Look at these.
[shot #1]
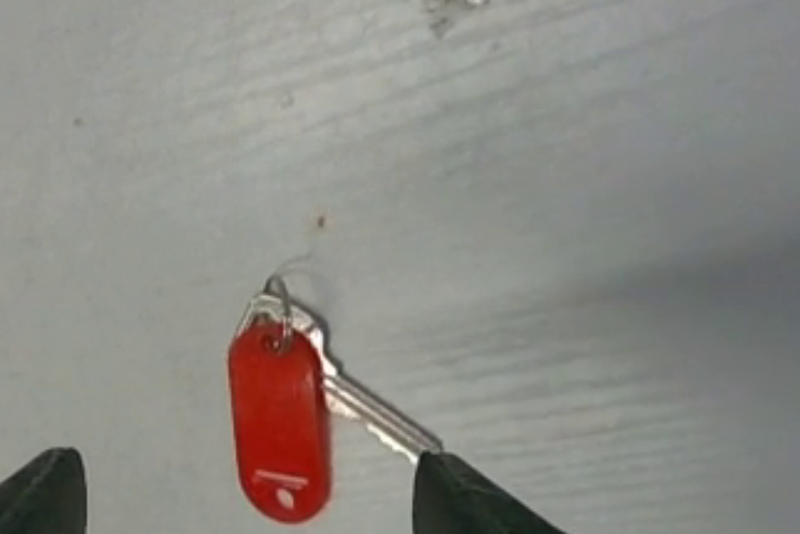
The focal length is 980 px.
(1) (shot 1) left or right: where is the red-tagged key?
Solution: Left.
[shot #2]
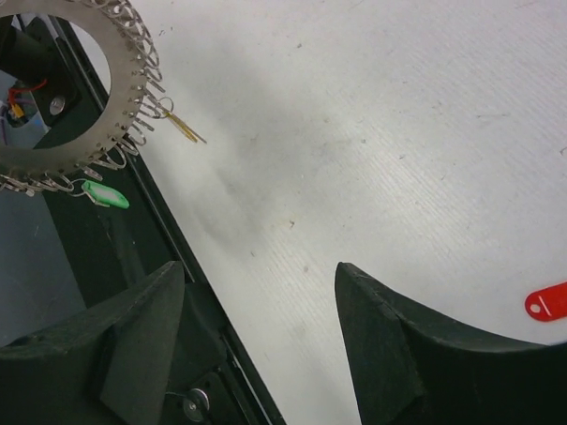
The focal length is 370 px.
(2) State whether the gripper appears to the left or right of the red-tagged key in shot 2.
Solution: Left.
